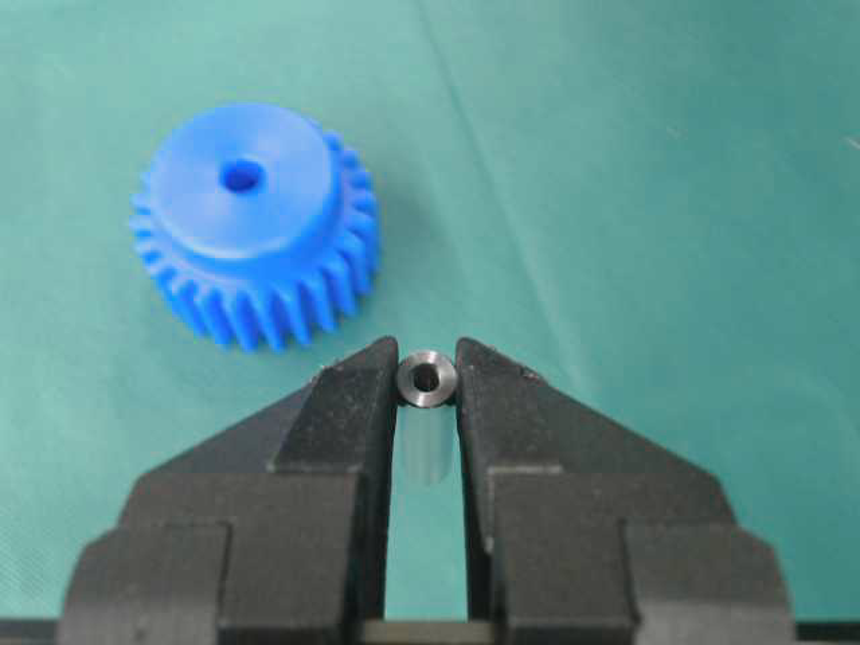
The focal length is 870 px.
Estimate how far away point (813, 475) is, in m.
0.270
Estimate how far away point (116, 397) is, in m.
0.288
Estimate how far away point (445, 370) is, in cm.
15.8
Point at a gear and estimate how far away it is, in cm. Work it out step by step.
Pixel: (255, 227)
Edges: (193, 120), (327, 330)
Size in the image = sqrt((327 - 193)**2 + (330 - 120)**2) = 249 px
Real size ~ 8.1 cm
Distance = focal length * real size / size in the image = 870 * 8.1 / 249 = 28.3 cm
